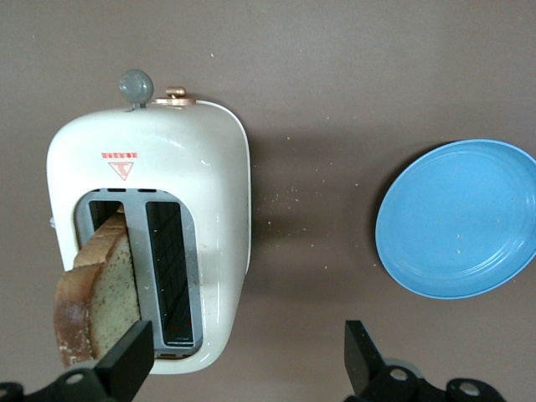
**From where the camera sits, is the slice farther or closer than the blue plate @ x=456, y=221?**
closer

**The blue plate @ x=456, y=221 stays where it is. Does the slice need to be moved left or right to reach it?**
right

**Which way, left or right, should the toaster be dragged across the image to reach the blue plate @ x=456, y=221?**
right

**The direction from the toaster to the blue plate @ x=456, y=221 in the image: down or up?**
down

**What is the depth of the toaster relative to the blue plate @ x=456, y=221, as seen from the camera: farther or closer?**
closer

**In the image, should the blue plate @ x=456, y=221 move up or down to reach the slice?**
down

